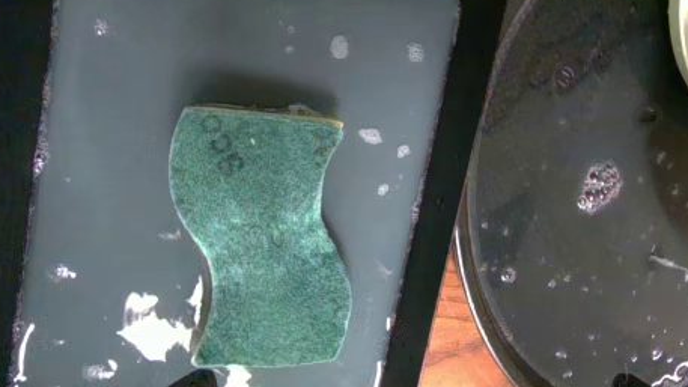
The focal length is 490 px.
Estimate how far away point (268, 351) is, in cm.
23.0
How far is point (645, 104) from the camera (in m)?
0.30
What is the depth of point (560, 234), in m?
0.29
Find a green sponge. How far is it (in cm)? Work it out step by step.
Pixel: (250, 155)
Edges: (253, 111), (267, 367)
Apparent size = sqrt((267 - 253)**2 + (367 - 111)**2) = 256 px
Physical size ~ 11.8 cm
Depth = focal length * physical size / apparent size = 490 * 11.8 / 256 = 22.6 cm
